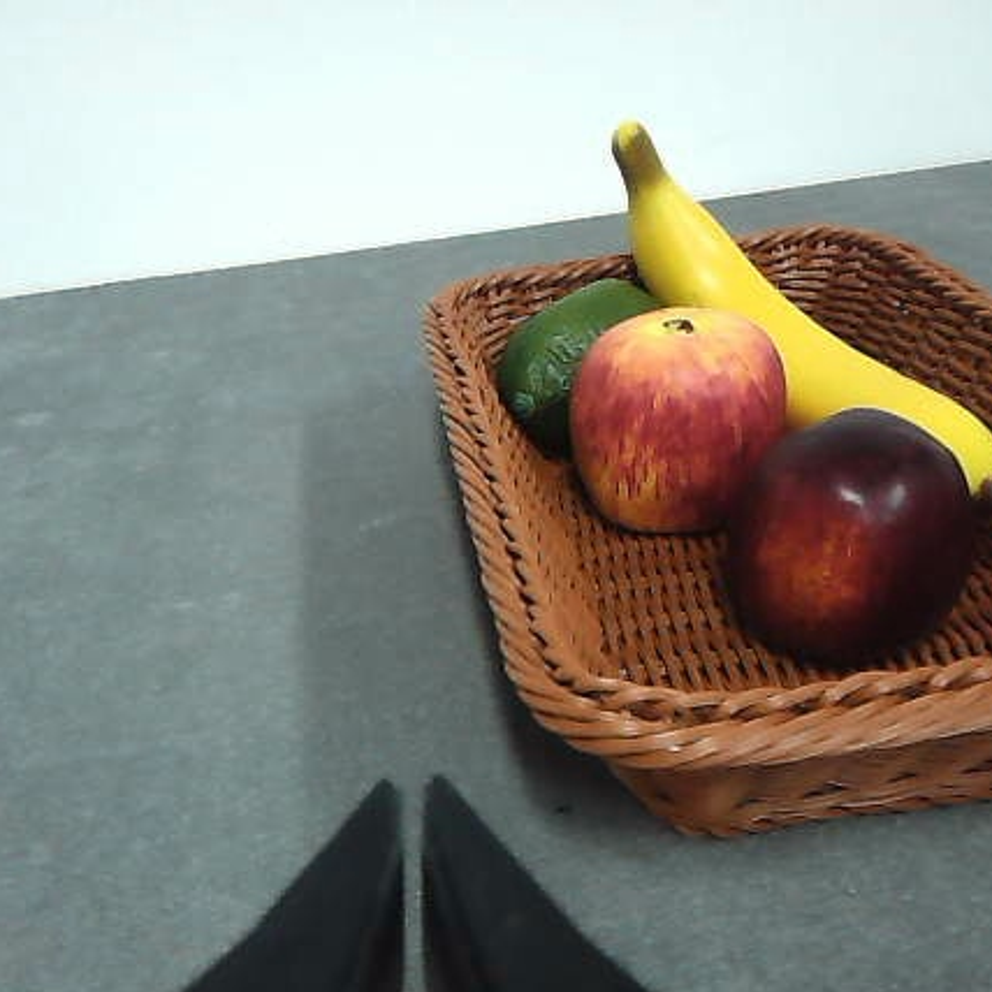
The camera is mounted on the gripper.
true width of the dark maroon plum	5.9 cm
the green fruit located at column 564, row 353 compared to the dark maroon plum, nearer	The dark maroon plum
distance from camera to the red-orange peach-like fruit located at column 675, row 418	32.1 cm
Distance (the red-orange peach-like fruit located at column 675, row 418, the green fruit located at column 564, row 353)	7.7 cm
